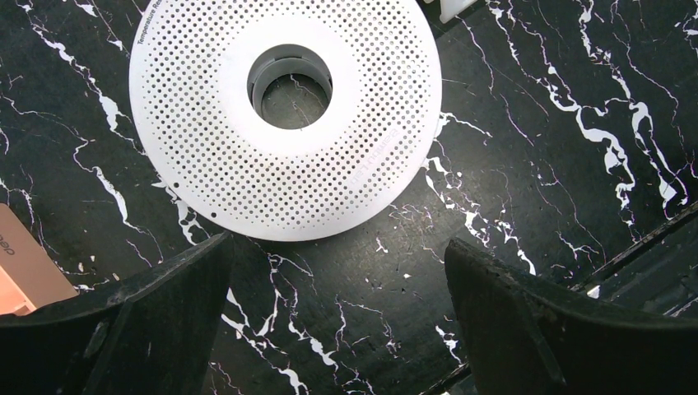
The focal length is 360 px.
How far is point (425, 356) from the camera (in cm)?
31.1
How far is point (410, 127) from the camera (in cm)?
23.4
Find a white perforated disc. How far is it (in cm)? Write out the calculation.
Position in the image: (206, 123)
Endpoints: (134, 120), (437, 120)
Size in the image = 437 - 134 = 303 px
Actual size ≈ 19.3 cm
Depth = focal length × actual size / size in the image = 360 × 19.3 / 303 = 22.9 cm
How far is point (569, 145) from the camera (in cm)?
31.2
